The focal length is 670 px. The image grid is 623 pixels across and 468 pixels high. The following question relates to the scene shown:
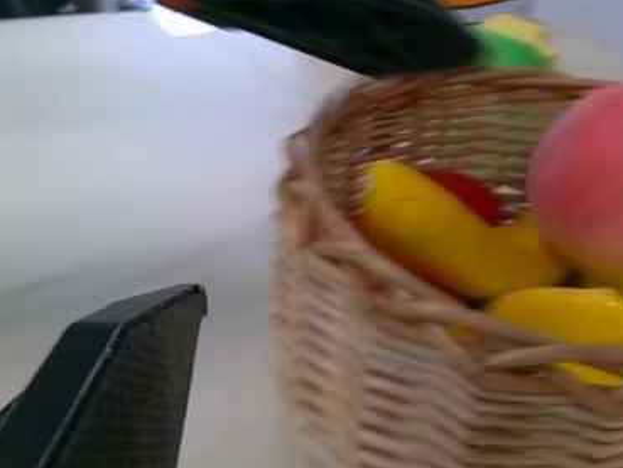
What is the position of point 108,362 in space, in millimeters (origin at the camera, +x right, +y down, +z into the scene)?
(-21, 13, 70)

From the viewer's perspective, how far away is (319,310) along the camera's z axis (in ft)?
0.677

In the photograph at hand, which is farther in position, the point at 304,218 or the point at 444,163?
the point at 444,163

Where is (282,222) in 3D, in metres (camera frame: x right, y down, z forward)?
(-0.009, -0.004, 0.217)

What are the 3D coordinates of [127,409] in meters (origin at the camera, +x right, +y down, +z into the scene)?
(-0.020, 0.019, 0.072)

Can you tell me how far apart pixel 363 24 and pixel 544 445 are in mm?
119

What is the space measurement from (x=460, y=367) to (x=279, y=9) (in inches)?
4.07

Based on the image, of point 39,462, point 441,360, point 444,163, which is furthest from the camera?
point 444,163

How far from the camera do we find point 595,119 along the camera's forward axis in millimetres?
244

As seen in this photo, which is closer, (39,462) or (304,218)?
(39,462)

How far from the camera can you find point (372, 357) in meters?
0.188

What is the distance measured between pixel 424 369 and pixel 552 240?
11.5cm

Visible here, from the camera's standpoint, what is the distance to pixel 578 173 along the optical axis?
0.243 metres

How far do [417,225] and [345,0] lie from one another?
3.12 inches

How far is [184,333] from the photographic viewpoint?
0.092 m

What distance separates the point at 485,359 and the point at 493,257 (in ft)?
0.324

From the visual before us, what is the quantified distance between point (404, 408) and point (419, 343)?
27 mm

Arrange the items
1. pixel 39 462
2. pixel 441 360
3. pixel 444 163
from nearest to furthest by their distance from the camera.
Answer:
pixel 39 462 → pixel 441 360 → pixel 444 163

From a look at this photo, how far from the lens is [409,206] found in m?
0.212

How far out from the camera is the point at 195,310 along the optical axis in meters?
0.097

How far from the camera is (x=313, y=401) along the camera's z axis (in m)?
0.225

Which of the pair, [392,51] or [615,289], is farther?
[615,289]

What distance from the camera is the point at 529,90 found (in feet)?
1.017
